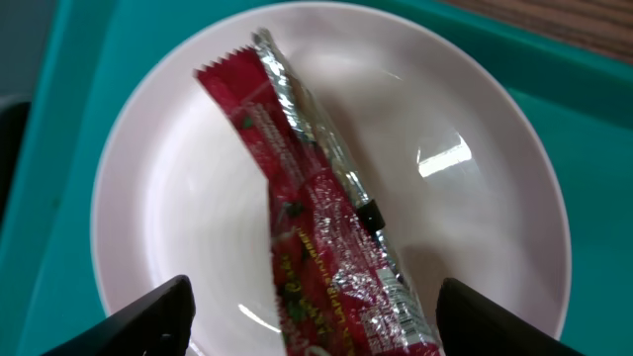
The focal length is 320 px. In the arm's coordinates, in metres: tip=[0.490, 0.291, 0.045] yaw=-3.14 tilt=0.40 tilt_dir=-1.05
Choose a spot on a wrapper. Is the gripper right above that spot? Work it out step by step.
Wrapper: at (350, 311)
Where the gripper would land: (327, 264)
Error right in the picture ~ 0.009 m
Error up in the picture ~ -0.019 m
Picture right, in the arm's axes = (cos(yaw), sin(yaw)) = (cos(-3.14), sin(-3.14)) = (-1.000, -0.002)
Picture up, in the arm's axes = (-sin(yaw), cos(yaw)) = (0.002, -1.000)
Move = error right * picture right + error up * picture up = 0.009 * (-1.000, -0.002) + (-0.019) * (0.002, -1.000) = (-0.009, 0.019) m
New position = tip + move = (0.490, 0.291) + (-0.009, 0.019) = (0.481, 0.310) m
Distance to move = sqrt((-0.009)**2 + 0.019**2) = 0.021 m
Lined up (within 0.02 m)? 0.021 >= 0.02, so no
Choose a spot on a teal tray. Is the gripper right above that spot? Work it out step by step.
Teal tray: at (113, 36)
Where the gripper would land: (327, 264)
Error right in the picture ~ -0.114 m
Error up in the picture ~ 0.099 m
Picture right, in the arm's axes = (cos(yaw), sin(yaw)) = (cos(-3.14), sin(-3.14)) = (-1.000, -0.002)
Picture up, in the arm's axes = (-sin(yaw), cos(yaw)) = (0.002, -1.000)
Move = error right * picture right + error up * picture up = -0.114 * (-1.000, -0.002) + 0.099 * (0.002, -1.000) = (0.114, -0.099) m
New position = tip + move = (0.490, 0.291) + (0.114, -0.099) = (0.604, 0.192) m
Distance to move = sqrt(0.114**2 + (-0.099)**2) = 0.151 m
Lined up (within 0.02 m)? 0.151 >= 0.02, so no
